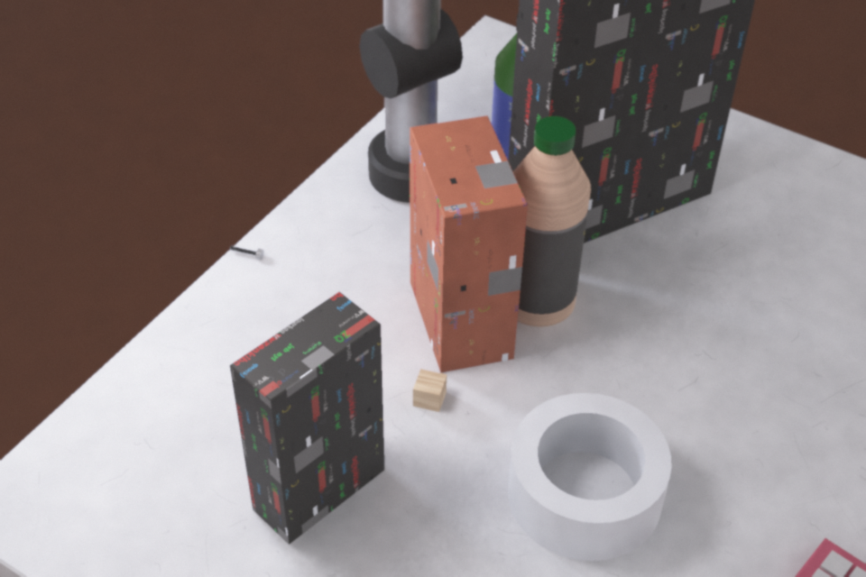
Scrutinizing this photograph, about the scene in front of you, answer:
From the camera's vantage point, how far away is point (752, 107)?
2.670 m

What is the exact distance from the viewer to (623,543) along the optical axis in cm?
89.2

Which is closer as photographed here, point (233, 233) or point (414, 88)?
point (414, 88)

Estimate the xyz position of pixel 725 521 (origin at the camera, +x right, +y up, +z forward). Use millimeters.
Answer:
(211, -168, 925)

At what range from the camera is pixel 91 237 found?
2.381 metres

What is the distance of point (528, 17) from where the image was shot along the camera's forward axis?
963 mm

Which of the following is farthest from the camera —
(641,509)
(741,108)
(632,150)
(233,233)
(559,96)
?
(741,108)

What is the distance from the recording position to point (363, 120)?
2626 millimetres

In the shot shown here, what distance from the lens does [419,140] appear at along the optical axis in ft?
3.122

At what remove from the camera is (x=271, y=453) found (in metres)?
0.837

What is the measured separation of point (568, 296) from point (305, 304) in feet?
0.716

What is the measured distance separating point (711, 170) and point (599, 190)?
4.96 inches

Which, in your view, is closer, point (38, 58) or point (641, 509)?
point (641, 509)

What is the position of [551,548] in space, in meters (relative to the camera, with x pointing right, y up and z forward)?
(0.084, -0.183, 0.903)

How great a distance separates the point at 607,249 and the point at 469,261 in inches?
8.78

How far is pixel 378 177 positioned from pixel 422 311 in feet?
0.517

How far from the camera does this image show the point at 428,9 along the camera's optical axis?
1024 millimetres

